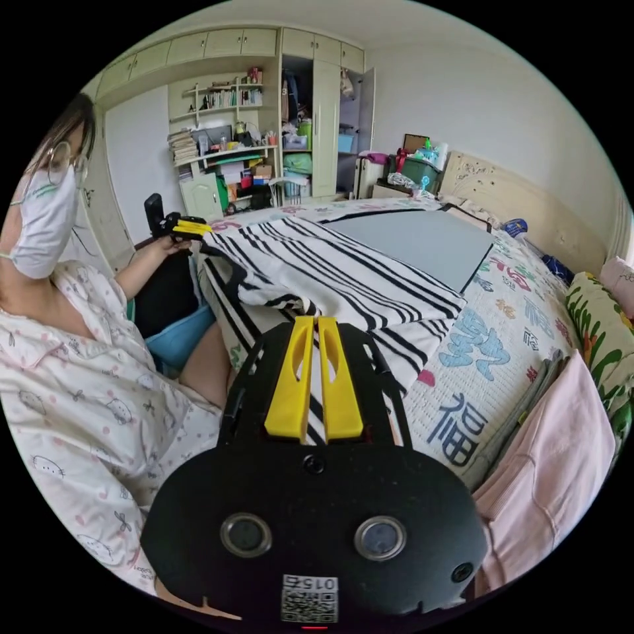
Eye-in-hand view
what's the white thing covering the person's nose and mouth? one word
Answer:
Mask
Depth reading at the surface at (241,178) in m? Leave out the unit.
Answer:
2.69
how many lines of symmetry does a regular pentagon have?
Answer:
Five lines
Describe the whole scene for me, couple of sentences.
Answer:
A person in light patterned pajamas sits by a bed in a bedroom, with a black and yellow gripper in the foreground and a similar one at the left. A black and white striped cloth is spread over a grey board on the bed, with other clothes off to the right. Behind are cluttered shelves, a desk area and an open wardrobe.
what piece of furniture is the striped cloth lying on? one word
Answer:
Bed
